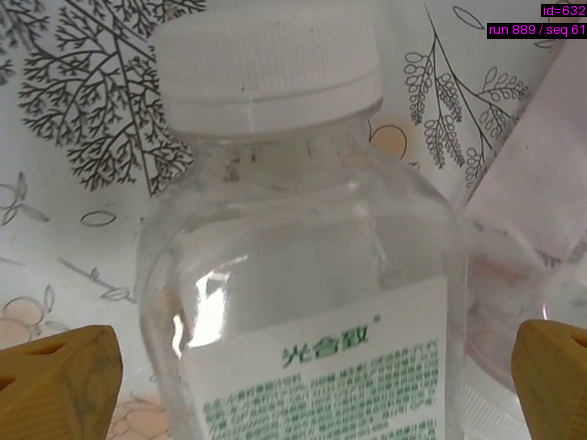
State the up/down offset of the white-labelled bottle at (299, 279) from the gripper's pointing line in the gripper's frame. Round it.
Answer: A correction of 0.02 metres up.
